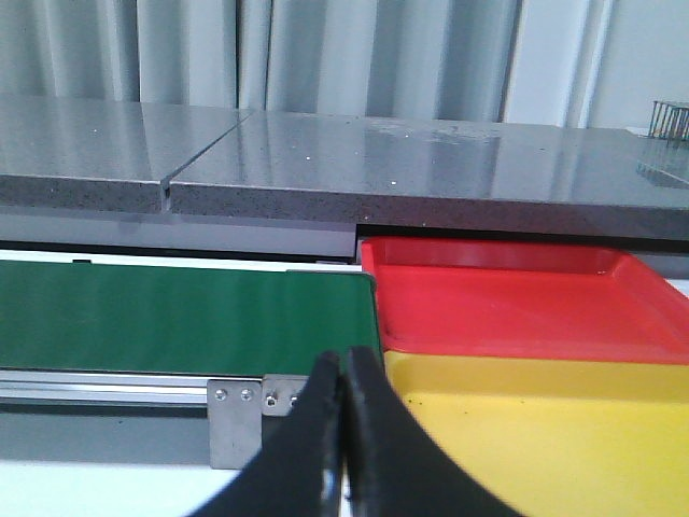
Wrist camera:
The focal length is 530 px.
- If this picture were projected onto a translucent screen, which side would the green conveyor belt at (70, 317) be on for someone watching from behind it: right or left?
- right
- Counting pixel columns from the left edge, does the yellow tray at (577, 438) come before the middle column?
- no
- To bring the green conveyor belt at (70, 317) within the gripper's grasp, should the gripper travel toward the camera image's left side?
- yes
